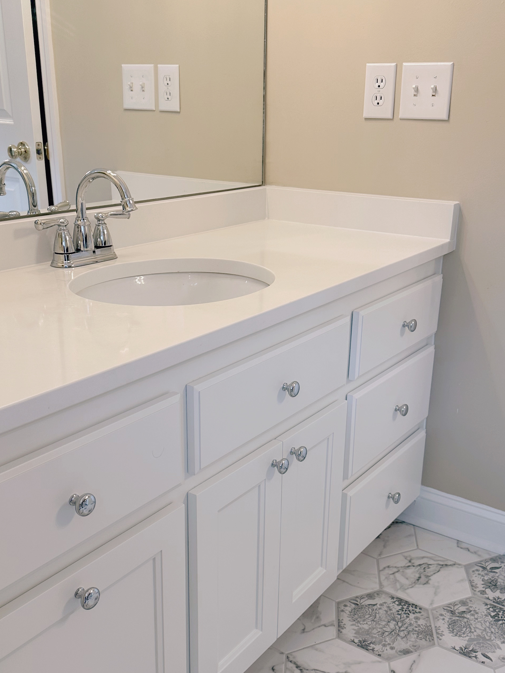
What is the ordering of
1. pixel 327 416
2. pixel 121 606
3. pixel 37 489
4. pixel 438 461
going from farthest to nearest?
pixel 438 461
pixel 327 416
pixel 121 606
pixel 37 489

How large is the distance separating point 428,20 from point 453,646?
1.38 metres

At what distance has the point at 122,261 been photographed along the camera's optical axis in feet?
4.94

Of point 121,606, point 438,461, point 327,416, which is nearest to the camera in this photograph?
point 121,606

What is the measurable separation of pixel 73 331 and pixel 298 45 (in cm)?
119

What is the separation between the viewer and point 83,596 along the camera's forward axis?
91 cm

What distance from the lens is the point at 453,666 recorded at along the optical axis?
4.92 ft

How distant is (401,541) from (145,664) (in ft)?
3.51

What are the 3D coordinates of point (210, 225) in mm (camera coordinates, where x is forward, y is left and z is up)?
(1867, 102, 272)

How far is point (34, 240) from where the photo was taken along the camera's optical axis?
4.71 ft

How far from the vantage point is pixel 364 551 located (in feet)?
6.33

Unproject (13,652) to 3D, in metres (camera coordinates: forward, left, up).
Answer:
(0.84, 0.28, -0.36)

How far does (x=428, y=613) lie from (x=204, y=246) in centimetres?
98

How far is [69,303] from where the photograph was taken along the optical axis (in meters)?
1.19

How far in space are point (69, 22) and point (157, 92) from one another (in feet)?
0.98

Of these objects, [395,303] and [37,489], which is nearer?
[37,489]

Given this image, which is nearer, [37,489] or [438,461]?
[37,489]

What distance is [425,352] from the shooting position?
182cm

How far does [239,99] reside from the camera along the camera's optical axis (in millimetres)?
1952

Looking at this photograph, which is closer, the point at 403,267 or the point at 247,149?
the point at 403,267

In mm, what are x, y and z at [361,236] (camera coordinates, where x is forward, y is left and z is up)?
(1812, -263, 238)

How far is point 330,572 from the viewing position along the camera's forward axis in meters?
1.57

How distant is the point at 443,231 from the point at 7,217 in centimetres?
98
